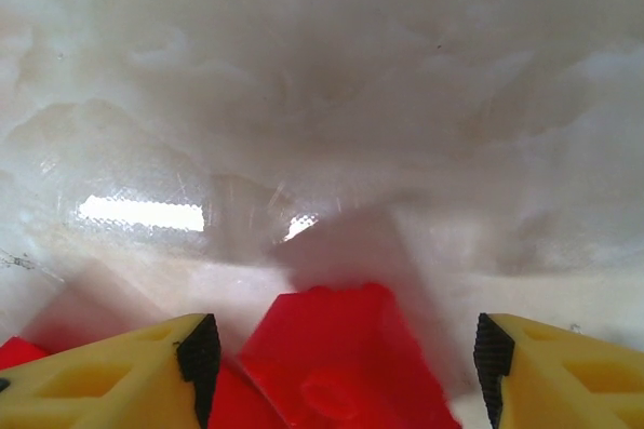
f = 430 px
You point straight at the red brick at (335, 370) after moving 3 millimetres left and 0 millimetres down.
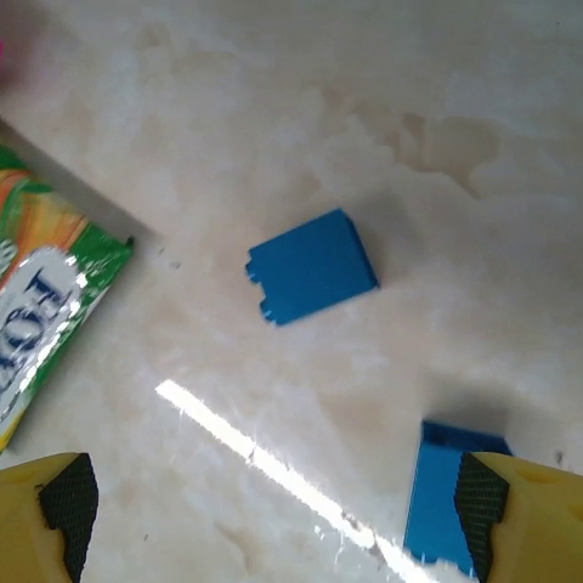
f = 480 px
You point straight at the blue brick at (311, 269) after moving 13 millimetres right and 6 millimetres up.
